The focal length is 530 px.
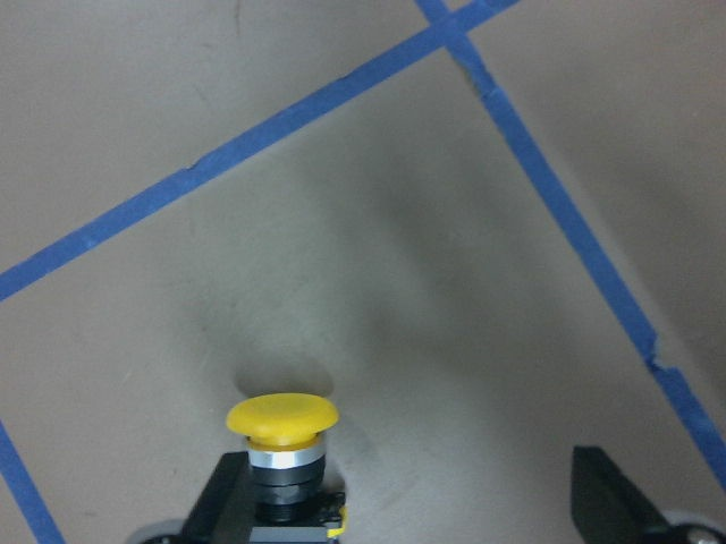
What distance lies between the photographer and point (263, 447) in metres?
0.172

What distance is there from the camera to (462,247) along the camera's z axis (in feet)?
0.675

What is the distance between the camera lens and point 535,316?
204 mm

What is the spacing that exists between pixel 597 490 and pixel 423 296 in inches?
3.74

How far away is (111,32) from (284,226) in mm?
108

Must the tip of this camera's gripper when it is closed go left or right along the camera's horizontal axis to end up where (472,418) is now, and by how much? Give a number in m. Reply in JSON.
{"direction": "right", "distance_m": 0.028}

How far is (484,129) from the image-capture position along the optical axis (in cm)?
20.8

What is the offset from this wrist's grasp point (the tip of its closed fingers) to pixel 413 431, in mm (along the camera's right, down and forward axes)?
(6, 3, 42)

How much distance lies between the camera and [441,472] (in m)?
0.201

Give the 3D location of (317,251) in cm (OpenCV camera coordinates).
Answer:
(-1.9, -0.9, 20.7)

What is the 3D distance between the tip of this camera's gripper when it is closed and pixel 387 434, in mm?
43

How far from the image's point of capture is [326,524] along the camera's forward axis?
17.0cm

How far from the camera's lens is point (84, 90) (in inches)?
8.42

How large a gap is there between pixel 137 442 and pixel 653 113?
24.0 centimetres

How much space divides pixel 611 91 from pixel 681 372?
0.112 metres

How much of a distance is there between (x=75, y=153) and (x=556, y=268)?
19.7cm

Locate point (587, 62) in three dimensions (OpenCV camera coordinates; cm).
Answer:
(8.7, -8.4, 20.8)

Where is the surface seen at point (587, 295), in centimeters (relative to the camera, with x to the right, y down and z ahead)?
(8.5, 0.8, 20.3)

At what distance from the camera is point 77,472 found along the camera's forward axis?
0.675ft

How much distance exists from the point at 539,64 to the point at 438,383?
0.132m

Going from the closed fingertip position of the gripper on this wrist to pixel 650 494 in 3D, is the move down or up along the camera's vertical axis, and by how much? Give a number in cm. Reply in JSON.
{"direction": "down", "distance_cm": 2.6}

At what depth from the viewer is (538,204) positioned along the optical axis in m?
0.206
